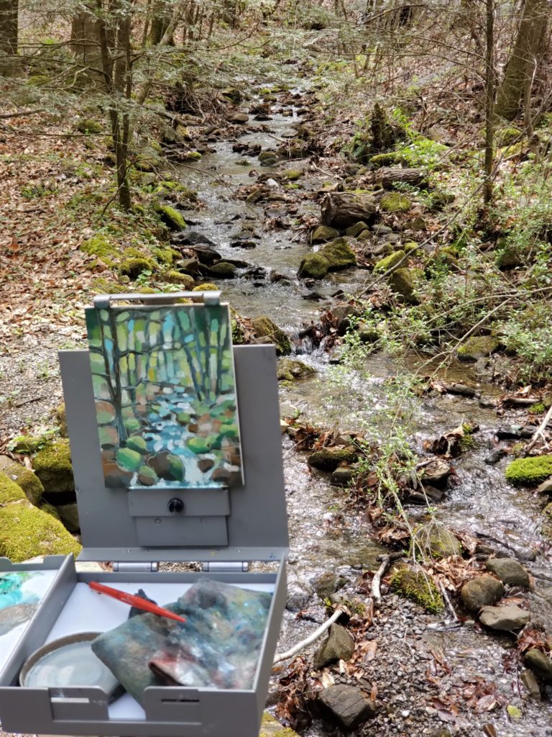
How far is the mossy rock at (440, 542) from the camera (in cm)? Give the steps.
Endpoints: (413, 540), (458, 540)
Real size ~ 32.7 cm
Size in the image = 458 - 413 = 45 px
Focal length ~ 720 px
Depth = focal length * real size / size in the image = 720 * 32.7 / 45 = 523.2 cm
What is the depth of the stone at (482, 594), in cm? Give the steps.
Endpoints: (461, 602), (502, 582)
Real size ~ 29.3 cm
Size in the image = sqrt((502 - 461)**2 + (602 - 582)**2) = 46 px
Depth = focal length * real size / size in the image = 720 * 29.3 / 46 = 458.6 cm
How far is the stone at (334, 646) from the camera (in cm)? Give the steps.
Endpoints: (342, 626), (317, 669)
Real size ~ 29.0 cm
Size in the image = sqrt((342 - 317)**2 + (669 - 626)**2) = 50 px
Depth = focal length * real size / size in the image = 720 * 29.0 / 50 = 417.6 cm
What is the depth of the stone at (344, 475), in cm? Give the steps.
Endpoints: (329, 475), (353, 475)
Real size ~ 20.9 cm
Size in the image = 353 - 329 = 24 px
Depth = focal length * real size / size in the image = 720 * 20.9 / 24 = 627.0 cm
